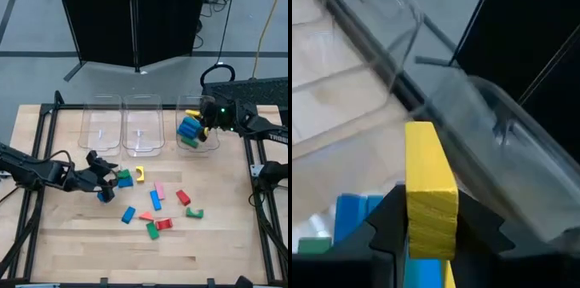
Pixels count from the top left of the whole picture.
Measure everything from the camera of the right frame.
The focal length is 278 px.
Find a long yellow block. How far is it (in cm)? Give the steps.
Location: (427, 190)
Edges: (405, 190), (458, 190)
Apparent size = 458 - 405 = 53 px
Actual size: about 1.5 cm
Depth = focal length * actual size / apparent size = 278 * 1.5 / 53 = 7.9 cm
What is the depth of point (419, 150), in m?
0.105
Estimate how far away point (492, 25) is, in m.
1.290
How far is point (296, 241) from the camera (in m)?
0.223
